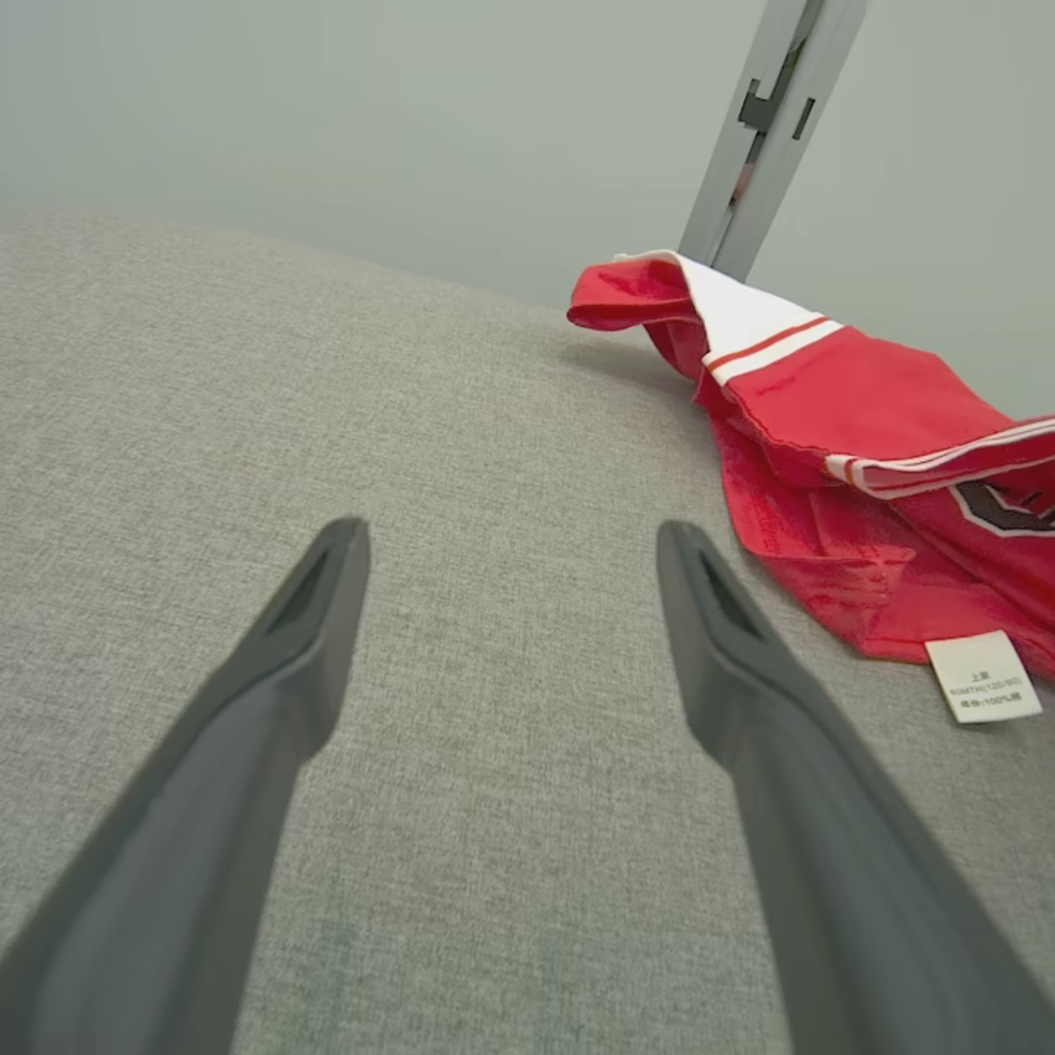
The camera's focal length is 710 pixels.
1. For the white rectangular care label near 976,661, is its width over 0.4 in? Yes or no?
yes
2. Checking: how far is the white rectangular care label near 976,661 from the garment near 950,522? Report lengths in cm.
About 5 cm, straight-line.
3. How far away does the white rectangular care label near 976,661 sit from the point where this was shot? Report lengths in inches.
The depth is 9 in.
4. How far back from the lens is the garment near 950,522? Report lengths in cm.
It's 26 cm away.
